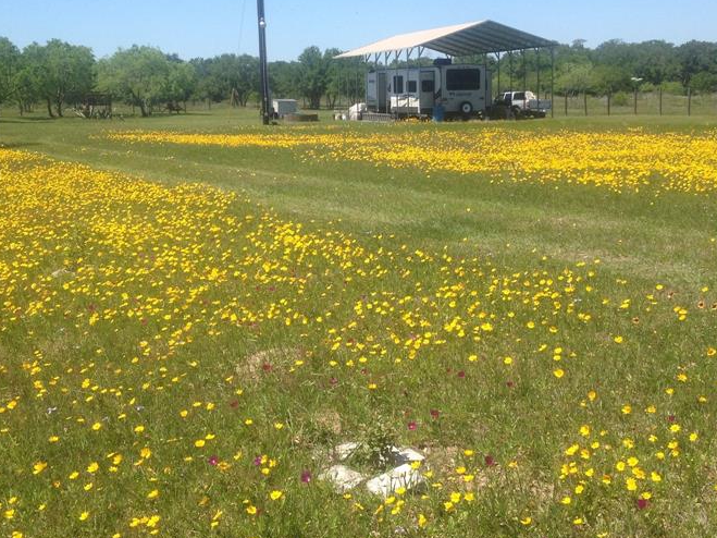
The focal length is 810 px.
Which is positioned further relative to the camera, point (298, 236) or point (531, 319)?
point (298, 236)

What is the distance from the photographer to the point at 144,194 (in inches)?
672

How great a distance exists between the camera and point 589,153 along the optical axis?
2188 cm

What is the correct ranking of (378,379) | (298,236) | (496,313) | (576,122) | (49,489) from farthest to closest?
(576,122) → (298,236) → (496,313) → (378,379) → (49,489)

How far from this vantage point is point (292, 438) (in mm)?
5250

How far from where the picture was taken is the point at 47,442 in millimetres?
5469

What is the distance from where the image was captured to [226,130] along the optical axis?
40404mm

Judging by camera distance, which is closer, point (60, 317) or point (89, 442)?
point (89, 442)

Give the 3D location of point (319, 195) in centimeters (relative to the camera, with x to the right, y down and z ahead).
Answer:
(-79, -148, 1617)

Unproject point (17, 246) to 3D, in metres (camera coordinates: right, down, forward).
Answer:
(-5.11, -0.34, 12.12)

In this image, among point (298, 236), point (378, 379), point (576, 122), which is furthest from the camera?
point (576, 122)

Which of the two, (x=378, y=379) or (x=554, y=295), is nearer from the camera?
(x=378, y=379)

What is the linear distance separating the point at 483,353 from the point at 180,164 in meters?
18.2

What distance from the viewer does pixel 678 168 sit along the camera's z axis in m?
17.6

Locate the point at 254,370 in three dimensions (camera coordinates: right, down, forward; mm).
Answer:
(-847, 823, 6559)

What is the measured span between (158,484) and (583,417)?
8.69 ft

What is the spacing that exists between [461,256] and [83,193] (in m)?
10.8

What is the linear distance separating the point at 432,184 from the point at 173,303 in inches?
373

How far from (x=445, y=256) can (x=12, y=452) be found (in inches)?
230

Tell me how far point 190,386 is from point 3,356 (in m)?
2.33

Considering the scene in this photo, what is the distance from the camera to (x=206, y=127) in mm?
43897

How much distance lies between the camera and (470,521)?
13.2 ft

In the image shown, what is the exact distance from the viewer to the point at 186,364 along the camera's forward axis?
681 cm
